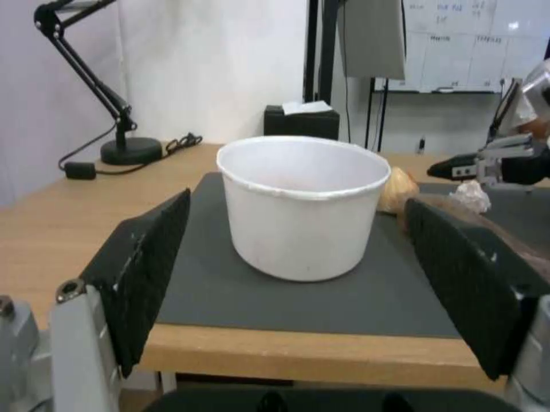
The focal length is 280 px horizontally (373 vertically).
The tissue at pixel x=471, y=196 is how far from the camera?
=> 49.3 cm
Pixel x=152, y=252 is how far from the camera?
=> 9.4 cm
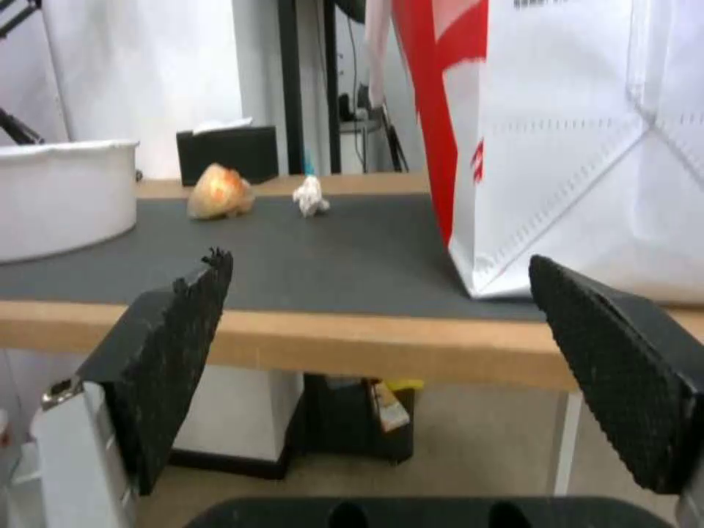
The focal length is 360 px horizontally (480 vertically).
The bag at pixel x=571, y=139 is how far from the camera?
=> 23.7 cm
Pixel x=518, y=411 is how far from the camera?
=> 138.3 cm
